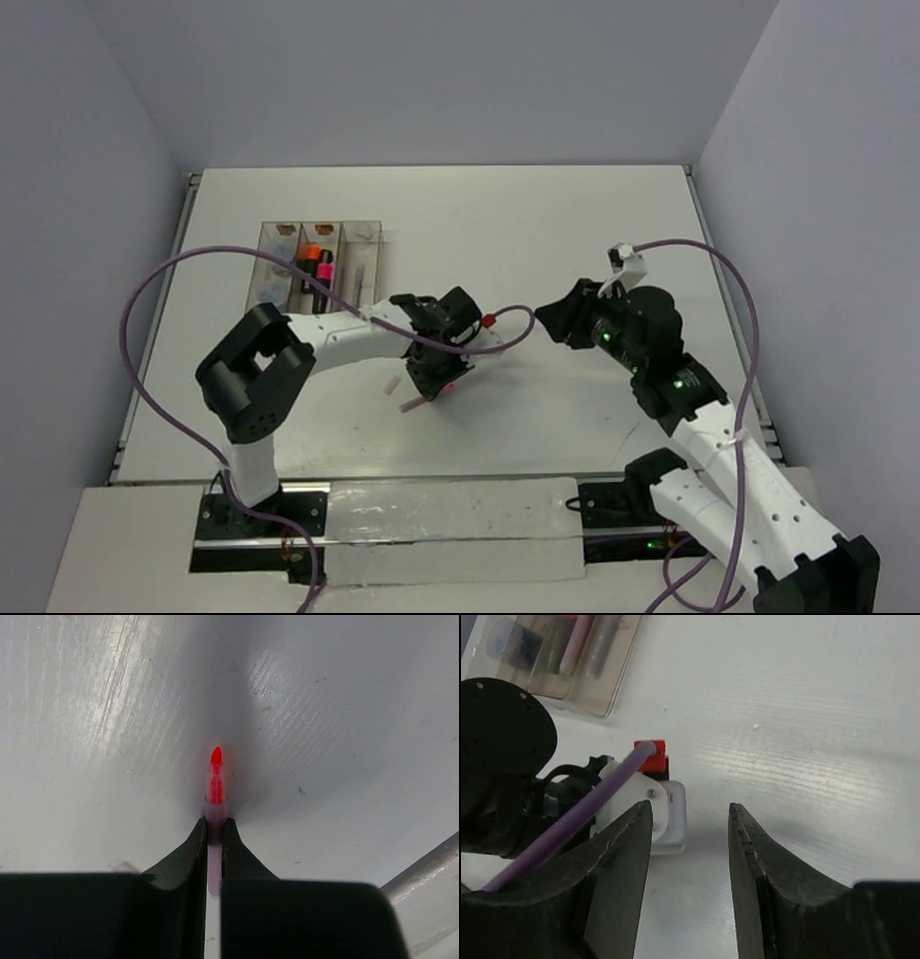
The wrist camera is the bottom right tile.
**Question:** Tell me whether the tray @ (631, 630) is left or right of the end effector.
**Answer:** left

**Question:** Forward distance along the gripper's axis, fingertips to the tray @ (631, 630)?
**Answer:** 13.6 in

